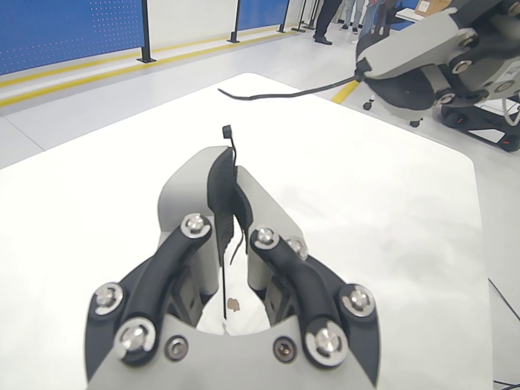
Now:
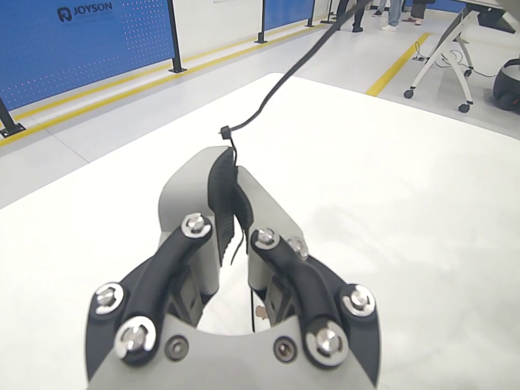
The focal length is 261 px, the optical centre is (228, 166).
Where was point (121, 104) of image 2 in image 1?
[83, 90]
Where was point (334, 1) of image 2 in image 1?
[306, 11]
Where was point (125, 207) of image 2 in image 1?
[91, 200]
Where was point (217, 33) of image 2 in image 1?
[191, 28]
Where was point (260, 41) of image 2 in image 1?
[233, 40]
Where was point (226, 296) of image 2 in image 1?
hidden
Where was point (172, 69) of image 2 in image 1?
[141, 58]
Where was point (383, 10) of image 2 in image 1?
[350, 25]
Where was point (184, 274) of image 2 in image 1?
on the gripper
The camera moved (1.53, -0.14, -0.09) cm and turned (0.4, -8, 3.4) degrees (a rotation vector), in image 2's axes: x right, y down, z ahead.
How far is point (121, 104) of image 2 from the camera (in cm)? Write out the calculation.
Same point in image 1: (83, 90)
Lens distortion: small
Corrected for the turn = (83, 90) rotated by (-0.4, 8, -3.4) degrees = (124, 104)
Disparity in x = 124 − 121 = 3 px, too small to triangulate
Depth ≈ 202.5 cm
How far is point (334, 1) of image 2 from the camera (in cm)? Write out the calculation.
Same point in image 1: (306, 11)
Lens distortion: small
Corrected for the turn = (306, 11) rotated by (-0.4, 8, -3.4) degrees = (337, 0)
Disparity in x = 337 − 334 = 3 px, too small to triangulate
Depth ≈ 437.7 cm
